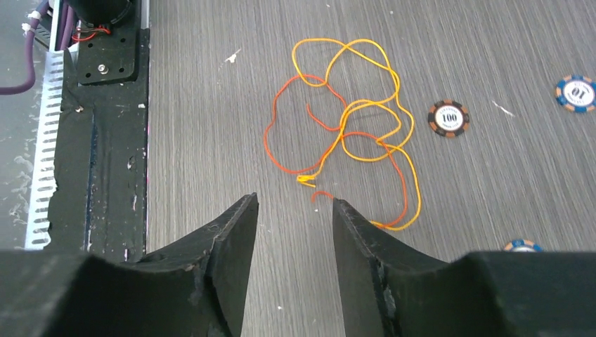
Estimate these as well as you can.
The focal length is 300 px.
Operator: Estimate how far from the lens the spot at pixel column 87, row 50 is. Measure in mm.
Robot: 357 millimeters.
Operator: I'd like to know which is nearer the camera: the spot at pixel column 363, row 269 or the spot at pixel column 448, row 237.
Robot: The spot at pixel column 363, row 269.
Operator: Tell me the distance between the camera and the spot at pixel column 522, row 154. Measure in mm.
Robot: 293 millimeters.
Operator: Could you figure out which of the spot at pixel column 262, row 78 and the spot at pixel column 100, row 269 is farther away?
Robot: The spot at pixel column 262, row 78.
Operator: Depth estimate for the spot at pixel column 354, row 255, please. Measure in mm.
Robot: 90 millimeters.
